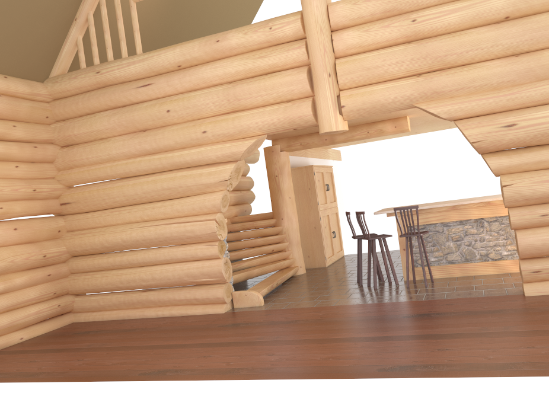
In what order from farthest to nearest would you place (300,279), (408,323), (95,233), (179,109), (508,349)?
(300,279) → (95,233) → (179,109) → (408,323) → (508,349)

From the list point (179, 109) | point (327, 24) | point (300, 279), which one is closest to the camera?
point (327, 24)

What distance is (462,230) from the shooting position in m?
8.86

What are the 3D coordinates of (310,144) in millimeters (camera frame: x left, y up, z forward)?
(-779, 1337, 11395)

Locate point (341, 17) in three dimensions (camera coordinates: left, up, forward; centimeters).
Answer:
(-99, 276, 769)

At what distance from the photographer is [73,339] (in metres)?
8.10

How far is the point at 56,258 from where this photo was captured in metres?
9.35

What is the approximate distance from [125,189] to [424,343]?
581cm

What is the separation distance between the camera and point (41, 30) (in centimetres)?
898

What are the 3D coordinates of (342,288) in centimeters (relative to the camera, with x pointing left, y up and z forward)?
(-119, -146, 922)

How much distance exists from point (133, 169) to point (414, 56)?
4.94 meters

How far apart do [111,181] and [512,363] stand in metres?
7.19

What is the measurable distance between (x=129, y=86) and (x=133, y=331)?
4091 mm

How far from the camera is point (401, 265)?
10.9 meters

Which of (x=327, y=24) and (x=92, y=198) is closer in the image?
(x=327, y=24)

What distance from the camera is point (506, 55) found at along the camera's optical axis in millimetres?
7025

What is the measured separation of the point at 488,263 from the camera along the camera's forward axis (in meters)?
8.68

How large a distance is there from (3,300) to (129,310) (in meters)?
1.99

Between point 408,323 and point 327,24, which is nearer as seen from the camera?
point 408,323

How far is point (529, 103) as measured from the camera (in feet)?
22.7

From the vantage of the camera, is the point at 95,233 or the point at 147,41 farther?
the point at 147,41

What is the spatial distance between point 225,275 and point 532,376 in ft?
17.1

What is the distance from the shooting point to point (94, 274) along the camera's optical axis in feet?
31.1
